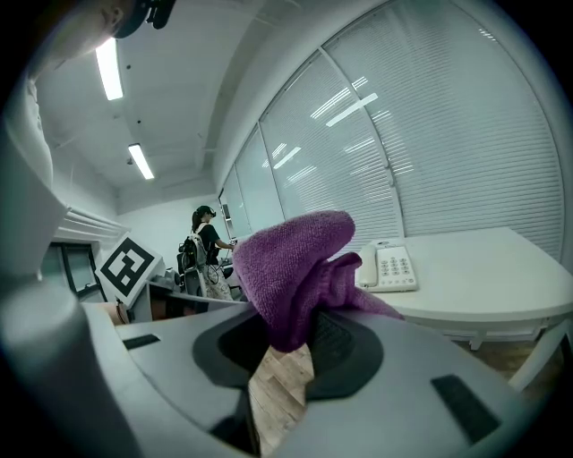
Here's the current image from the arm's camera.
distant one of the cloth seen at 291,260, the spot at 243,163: spot at 243,163
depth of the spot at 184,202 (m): 3.44
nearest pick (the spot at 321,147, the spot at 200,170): spot at 321,147
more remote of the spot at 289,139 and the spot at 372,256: spot at 289,139
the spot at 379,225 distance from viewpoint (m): 0.77
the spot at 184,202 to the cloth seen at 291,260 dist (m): 4.65
